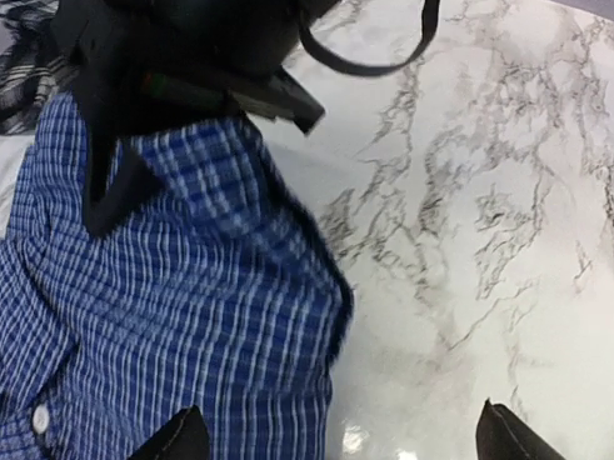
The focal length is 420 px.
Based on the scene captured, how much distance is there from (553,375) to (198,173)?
190 mm

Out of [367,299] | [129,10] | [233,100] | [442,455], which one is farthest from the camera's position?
[367,299]

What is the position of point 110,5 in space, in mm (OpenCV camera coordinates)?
(-57, -63, 100)

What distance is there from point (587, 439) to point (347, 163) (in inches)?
8.42

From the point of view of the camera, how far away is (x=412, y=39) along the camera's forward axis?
0.320 metres

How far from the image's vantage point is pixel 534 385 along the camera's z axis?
18.0cm

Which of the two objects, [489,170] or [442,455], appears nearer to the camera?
[442,455]

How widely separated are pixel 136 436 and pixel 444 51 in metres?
0.333

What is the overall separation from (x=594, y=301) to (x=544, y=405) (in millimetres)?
66

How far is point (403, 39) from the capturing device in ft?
1.057

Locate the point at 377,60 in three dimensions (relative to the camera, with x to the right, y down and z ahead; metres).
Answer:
(0.054, -0.134, 0.313)

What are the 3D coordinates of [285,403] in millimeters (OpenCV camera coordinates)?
(-8, 63, 146)

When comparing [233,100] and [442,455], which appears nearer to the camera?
[233,100]

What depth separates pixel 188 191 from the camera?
0.395 ft

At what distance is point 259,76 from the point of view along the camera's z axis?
142 mm

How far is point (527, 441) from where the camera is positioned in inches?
2.73

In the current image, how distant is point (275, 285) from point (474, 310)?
0.385 ft

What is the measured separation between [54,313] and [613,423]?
29.6 centimetres

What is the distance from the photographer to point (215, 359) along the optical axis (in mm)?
144

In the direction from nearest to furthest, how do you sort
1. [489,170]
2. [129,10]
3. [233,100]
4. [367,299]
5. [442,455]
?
[129,10]
[233,100]
[442,455]
[367,299]
[489,170]

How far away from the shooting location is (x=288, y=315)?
0.143 metres

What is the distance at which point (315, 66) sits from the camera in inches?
12.53

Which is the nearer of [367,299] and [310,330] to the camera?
[310,330]
